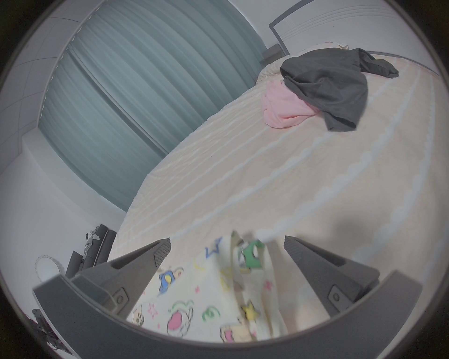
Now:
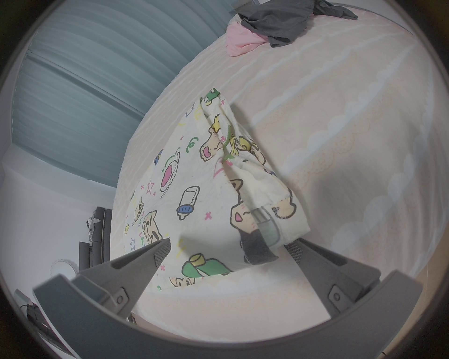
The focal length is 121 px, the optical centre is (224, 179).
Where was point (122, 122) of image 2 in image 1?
[144, 154]
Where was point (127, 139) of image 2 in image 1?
[147, 171]
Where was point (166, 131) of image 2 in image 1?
[180, 208]
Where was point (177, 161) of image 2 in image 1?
[189, 319]
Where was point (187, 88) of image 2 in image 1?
[212, 152]
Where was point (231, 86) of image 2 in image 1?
[273, 195]
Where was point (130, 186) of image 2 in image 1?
[133, 243]
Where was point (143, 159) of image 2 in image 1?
[152, 222]
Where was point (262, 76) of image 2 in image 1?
[323, 198]
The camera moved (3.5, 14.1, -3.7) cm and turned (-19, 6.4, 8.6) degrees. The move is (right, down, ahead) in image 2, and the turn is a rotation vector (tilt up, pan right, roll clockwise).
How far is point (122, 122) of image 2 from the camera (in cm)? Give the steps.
In image 1: (144, 154)
Lens distortion: too large to triangulate
Depth by eye ≈ 113.1 cm
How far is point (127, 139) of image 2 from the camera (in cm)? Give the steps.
In image 1: (147, 171)
Lens distortion: too large to triangulate
Depth by eye ≈ 132.5 cm
